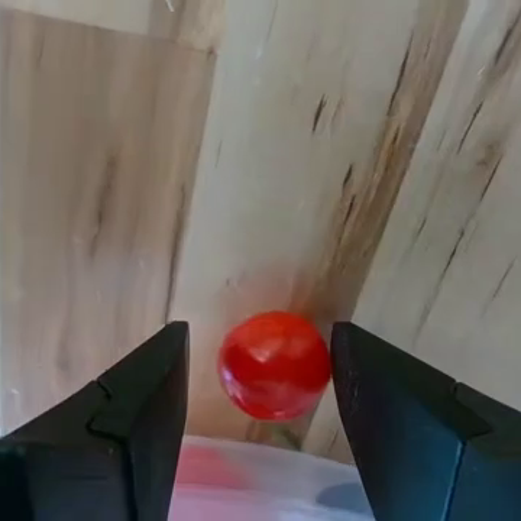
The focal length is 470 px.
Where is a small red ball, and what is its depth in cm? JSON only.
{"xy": [272, 363], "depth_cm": 10.4}
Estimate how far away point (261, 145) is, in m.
0.096
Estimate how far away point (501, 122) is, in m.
0.092
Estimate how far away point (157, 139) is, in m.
0.097
